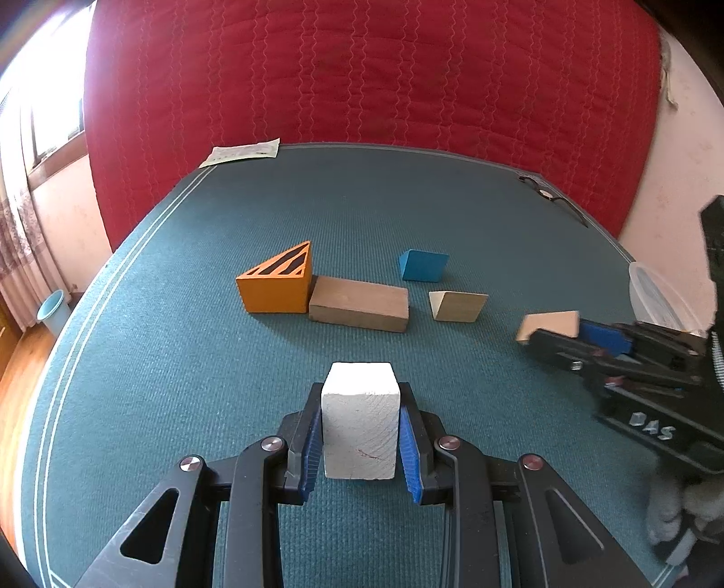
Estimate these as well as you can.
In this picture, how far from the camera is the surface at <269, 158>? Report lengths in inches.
15.7

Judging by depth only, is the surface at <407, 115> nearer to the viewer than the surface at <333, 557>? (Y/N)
N

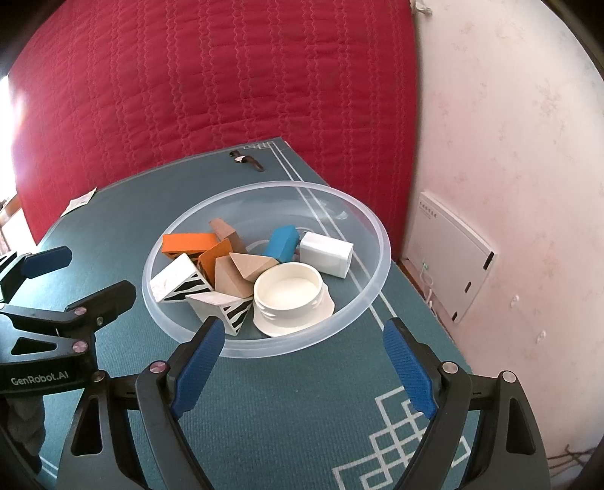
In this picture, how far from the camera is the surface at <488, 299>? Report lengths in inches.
21.1

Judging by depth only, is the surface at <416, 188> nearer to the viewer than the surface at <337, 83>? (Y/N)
N

